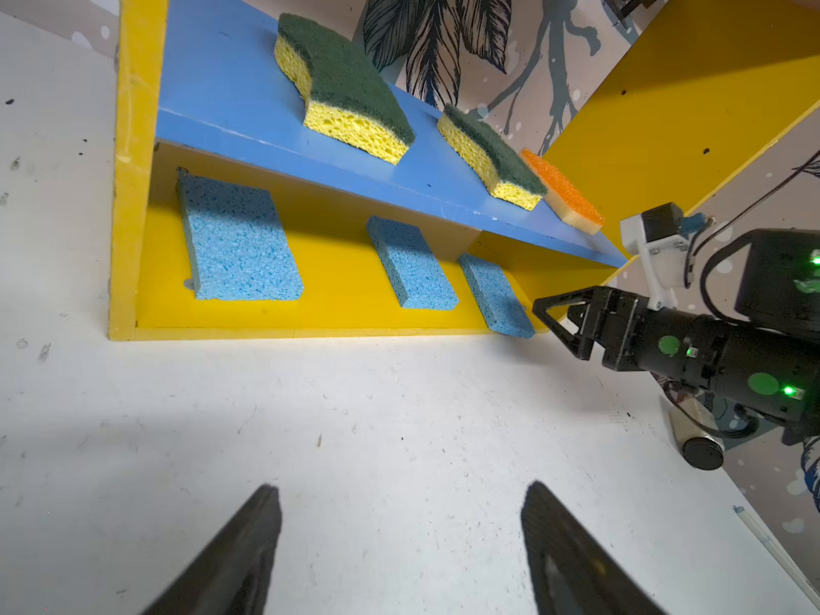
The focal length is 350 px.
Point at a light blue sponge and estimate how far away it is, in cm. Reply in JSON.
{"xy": [242, 261], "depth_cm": 26.3}
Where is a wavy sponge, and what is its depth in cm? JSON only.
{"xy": [471, 137], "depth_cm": 31.4}
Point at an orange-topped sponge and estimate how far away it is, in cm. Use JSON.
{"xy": [577, 212], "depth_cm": 37.2}
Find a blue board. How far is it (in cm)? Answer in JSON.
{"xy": [232, 109], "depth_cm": 15.9}
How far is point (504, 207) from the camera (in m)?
0.295
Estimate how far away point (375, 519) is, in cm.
22.2
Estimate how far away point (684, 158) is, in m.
0.397
